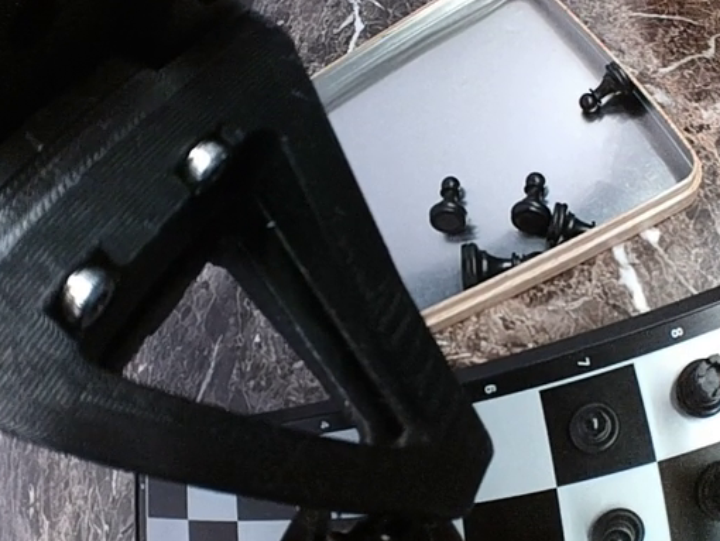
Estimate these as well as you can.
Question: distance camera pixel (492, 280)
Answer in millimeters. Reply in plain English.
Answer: Roughly 168mm.

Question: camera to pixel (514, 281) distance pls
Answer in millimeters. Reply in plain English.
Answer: Depth: 168mm.

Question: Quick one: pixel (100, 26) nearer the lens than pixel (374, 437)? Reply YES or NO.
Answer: YES

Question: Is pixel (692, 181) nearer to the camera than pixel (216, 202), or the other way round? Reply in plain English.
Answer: Pixel (216, 202) sits closer.

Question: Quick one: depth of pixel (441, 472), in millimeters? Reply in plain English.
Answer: Estimated at 70mm.

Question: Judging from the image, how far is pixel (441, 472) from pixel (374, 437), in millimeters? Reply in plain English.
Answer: ~12mm

